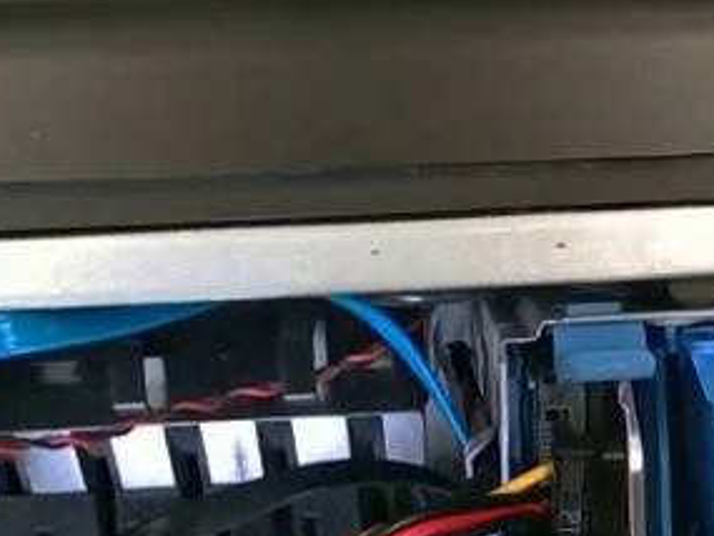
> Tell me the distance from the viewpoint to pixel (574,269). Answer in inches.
Roughly 5.9 in.
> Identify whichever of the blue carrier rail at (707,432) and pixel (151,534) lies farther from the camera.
Pixel (151,534).
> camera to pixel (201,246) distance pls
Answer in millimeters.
Roughly 154 mm.
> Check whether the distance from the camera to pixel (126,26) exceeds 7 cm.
Yes.
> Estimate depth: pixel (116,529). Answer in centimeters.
Roughly 24.2 cm.
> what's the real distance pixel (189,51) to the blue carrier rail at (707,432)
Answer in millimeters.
Roughly 122 mm.
